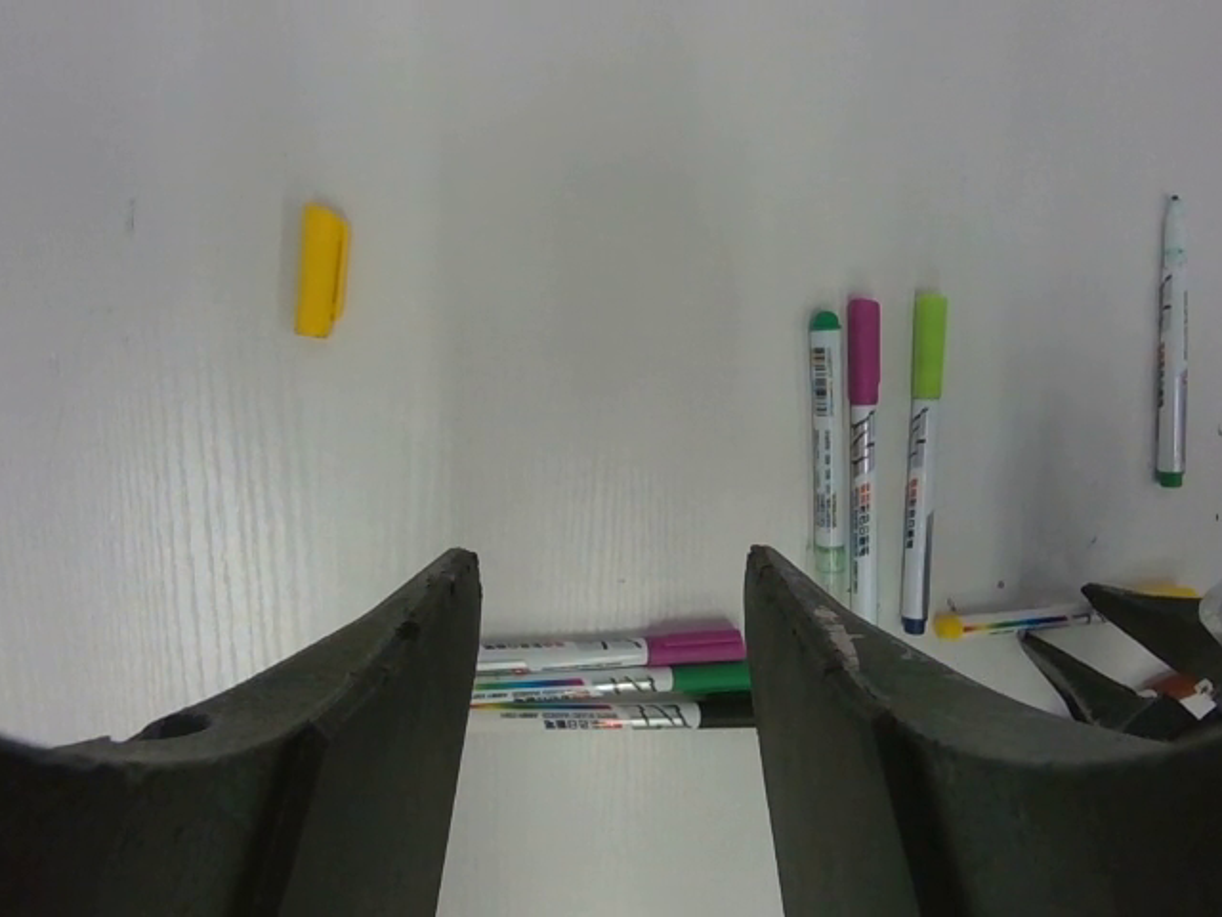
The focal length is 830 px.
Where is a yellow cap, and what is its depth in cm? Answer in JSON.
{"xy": [323, 268], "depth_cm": 26.7}
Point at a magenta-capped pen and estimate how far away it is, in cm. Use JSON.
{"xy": [508, 658], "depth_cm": 30.1}
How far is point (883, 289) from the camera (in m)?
0.331
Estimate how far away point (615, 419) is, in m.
0.308
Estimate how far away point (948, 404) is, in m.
0.346
